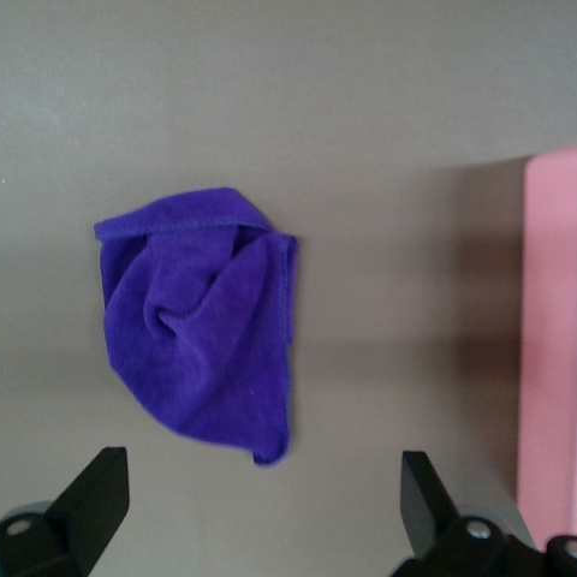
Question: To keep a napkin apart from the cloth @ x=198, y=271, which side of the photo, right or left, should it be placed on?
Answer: Right.

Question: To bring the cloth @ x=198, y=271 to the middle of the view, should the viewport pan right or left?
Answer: Left.

